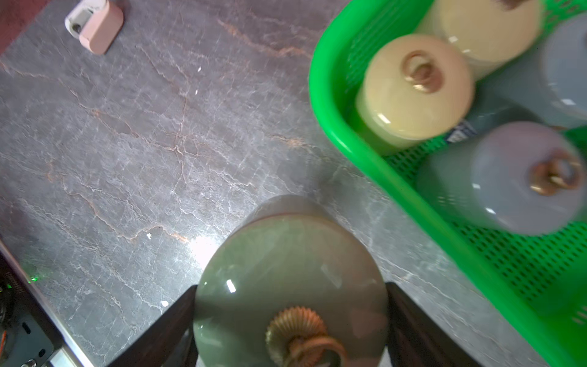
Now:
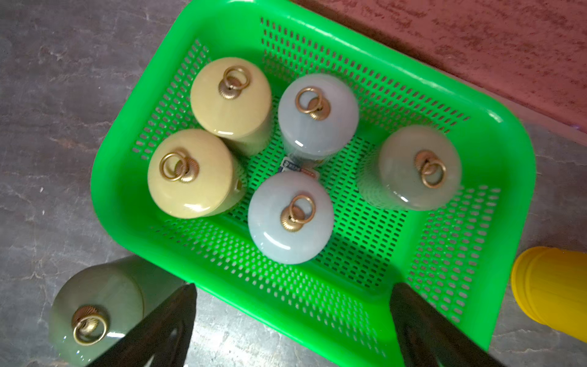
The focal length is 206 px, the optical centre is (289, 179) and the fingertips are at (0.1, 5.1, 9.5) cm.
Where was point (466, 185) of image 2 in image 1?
out of view
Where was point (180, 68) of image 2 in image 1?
out of view
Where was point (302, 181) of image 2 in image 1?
[559, 139]
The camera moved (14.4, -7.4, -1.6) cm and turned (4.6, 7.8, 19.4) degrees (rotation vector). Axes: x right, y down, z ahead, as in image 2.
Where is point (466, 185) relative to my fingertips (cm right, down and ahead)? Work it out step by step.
In image 1: out of view, so can't triangulate
Estimated depth ≈ 23.5 cm
Right of the camera = (x − centre x) × depth / focal length = (466 − 289) × 23.5 / 206 = 20.2 cm
Down from the camera = (y − centre y) × depth / focal length = (185 − 179) × 23.5 / 206 = 0.7 cm
Offset = (right, down, depth) − fingertips = (20.2, 0.7, 23.5) − (0.1, 5.1, 9.5) = (20.1, -4.4, 14.0) cm
Between the fingers? no
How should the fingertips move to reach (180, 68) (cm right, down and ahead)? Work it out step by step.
In image 1: out of view, so can't triangulate
Estimated depth ≈ 21.5 cm
Right of the camera ≈ -11.3 cm
Down from the camera ≈ -10.8 cm
Offset = (right, down, depth) − fingertips = (-11.3, -10.8, 21.5) − (0.1, 5.1, 9.5) = (-11.4, -15.9, 12.0) cm
Between the fingers? no
